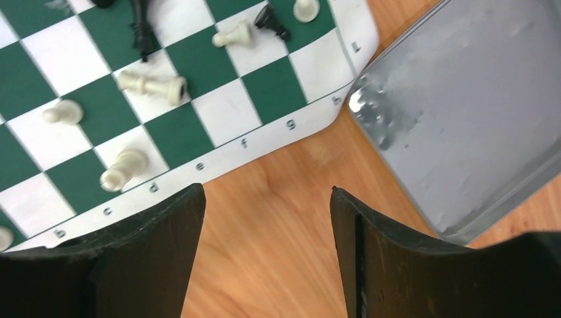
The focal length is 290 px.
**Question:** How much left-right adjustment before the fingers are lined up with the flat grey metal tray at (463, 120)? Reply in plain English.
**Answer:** Close to 0.156 meters to the right.

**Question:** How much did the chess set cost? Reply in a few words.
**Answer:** Can't tell from the photo.

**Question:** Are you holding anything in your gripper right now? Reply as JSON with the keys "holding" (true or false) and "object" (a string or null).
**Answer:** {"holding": false, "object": null}

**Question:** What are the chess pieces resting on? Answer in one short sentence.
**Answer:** The chess pieces are on a green and white chessboard.

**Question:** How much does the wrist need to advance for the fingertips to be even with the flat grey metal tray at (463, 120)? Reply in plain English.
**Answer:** 0.088 meters ahead.

